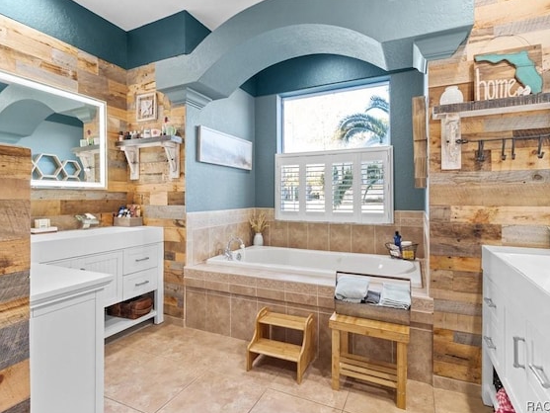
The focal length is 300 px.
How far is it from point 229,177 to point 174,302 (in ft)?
4.76

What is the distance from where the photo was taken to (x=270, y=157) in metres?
3.90

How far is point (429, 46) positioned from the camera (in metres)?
1.90

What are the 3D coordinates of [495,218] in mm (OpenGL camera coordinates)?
(1322, -74, -1765)

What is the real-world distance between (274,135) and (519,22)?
102 inches

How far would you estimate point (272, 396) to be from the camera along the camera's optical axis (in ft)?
5.93

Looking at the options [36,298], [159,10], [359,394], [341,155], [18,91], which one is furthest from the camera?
[341,155]

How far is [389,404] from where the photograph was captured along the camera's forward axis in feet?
5.64

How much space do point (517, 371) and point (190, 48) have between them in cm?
329

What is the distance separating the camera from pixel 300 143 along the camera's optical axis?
3877mm

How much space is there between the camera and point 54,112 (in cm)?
256

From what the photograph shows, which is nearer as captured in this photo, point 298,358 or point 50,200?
point 298,358

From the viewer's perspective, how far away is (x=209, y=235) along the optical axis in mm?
3147

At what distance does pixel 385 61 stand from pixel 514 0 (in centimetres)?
80

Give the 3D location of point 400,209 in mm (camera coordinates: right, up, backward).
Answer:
(1342, -38, -3173)

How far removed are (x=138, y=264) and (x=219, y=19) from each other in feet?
8.06

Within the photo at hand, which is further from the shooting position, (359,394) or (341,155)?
(341,155)

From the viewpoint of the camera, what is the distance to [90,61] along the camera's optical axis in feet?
9.21

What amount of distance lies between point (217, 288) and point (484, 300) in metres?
1.95

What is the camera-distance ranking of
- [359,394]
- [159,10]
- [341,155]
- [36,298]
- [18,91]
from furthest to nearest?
[341,155] → [159,10] → [18,91] → [359,394] → [36,298]

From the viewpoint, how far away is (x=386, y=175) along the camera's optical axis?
3192 mm

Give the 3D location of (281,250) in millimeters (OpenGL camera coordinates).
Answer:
(88, -528, -3605)
